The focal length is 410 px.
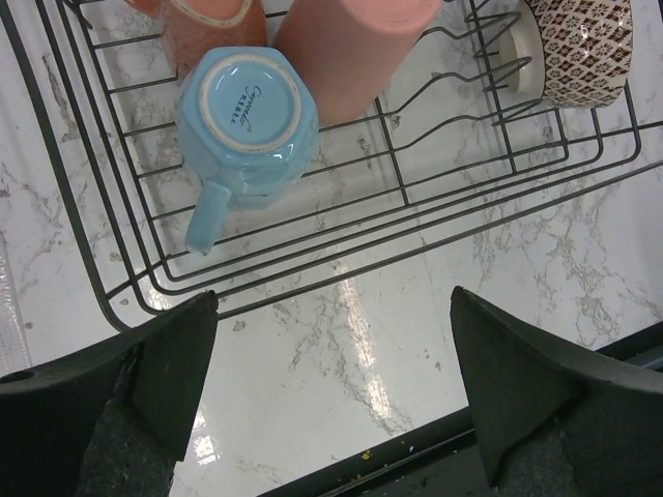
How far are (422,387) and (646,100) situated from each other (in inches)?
14.96

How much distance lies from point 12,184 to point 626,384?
35.4 centimetres

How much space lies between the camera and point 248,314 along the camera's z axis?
0.323 m

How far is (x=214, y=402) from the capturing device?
1.043ft

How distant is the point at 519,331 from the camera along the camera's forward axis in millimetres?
101

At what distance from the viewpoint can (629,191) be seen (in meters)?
0.419

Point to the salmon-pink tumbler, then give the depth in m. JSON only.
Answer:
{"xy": [347, 47], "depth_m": 0.207}

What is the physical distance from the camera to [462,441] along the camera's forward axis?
14.95 inches

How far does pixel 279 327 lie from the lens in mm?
330

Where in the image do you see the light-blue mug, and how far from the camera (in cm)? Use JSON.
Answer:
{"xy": [247, 123], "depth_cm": 19.1}

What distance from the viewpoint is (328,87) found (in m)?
0.251

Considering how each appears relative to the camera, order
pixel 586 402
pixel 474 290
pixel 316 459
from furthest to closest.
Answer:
pixel 474 290, pixel 316 459, pixel 586 402

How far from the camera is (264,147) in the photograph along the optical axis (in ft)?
0.628

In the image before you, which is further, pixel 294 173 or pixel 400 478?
pixel 400 478

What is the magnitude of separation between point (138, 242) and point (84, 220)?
41 millimetres

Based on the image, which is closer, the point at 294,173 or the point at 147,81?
the point at 294,173

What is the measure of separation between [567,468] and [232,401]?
0.288 metres

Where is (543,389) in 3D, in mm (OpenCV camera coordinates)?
(42, 29, 82)

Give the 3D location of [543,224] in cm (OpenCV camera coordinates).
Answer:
(20.0, -2.5, 39.3)
